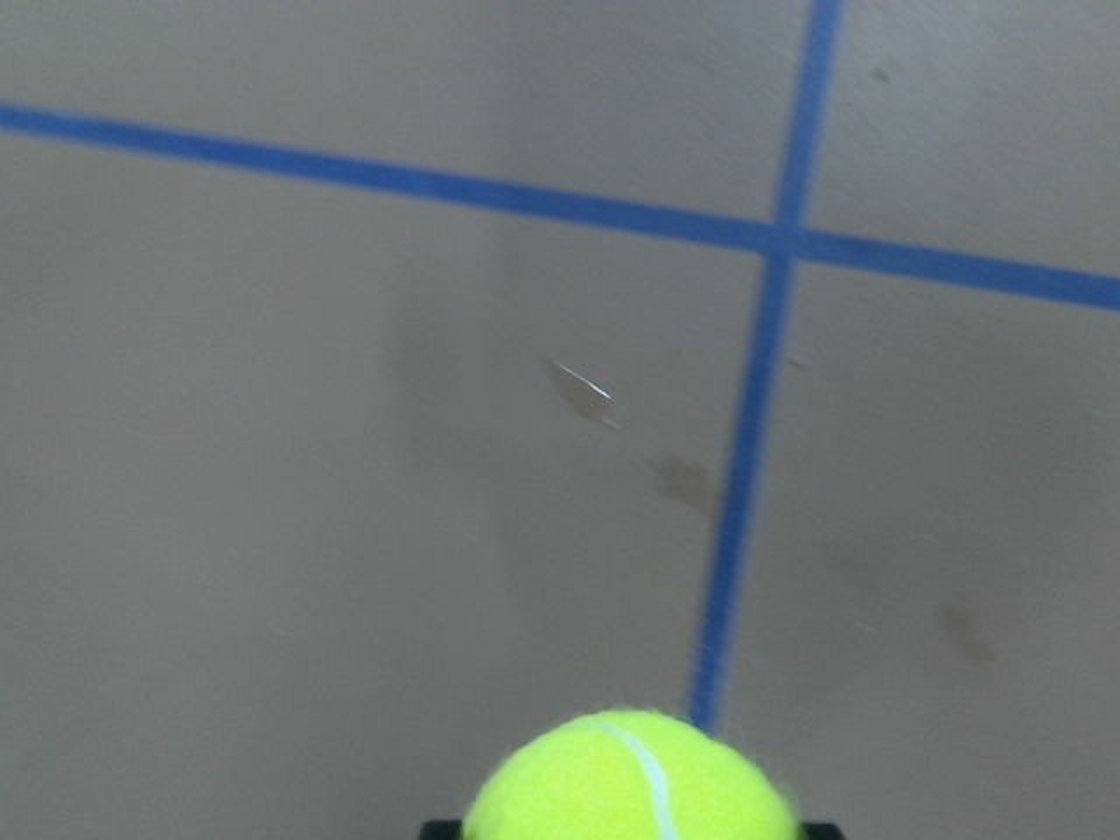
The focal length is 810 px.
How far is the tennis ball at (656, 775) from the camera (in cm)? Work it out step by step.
Actual size ≈ 5.0 cm
Opposite edges: (494, 775), (762, 775)
Size in the image = 762 − 494 = 268 px
Depth = focal length × actual size ÷ size in the image = 810 × 5.0 ÷ 268 = 15.1 cm
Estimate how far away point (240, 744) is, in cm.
29.4
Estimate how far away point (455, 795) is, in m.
0.284
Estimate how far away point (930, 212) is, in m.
0.262
